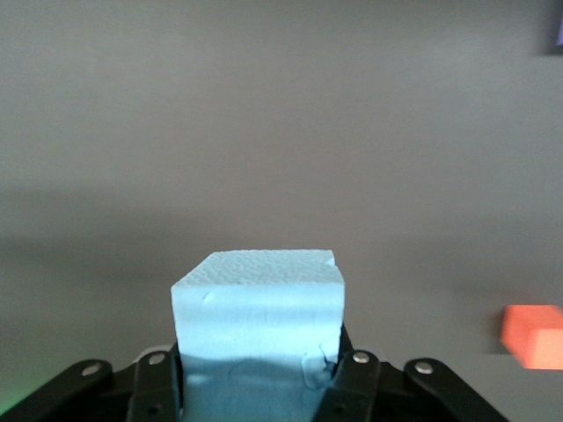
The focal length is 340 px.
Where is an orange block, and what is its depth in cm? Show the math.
Pixel: (532, 327)
Opposite edges: (532, 305), (532, 367)
Size in the image = 367 - 305 = 62 px
Real size ~ 8.5 cm
Depth = focal length * real size / size in the image = 340 * 8.5 / 62 = 46.6 cm
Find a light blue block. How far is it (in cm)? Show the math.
Pixel: (259, 314)
Opposite edges: (177, 335), (339, 335)
Size in the image = 339 - 177 = 162 px
Real size ~ 6.1 cm
Depth = focal length * real size / size in the image = 340 * 6.1 / 162 = 12.8 cm
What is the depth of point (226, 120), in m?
0.46
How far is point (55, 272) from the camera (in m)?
0.53
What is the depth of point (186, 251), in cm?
50.5
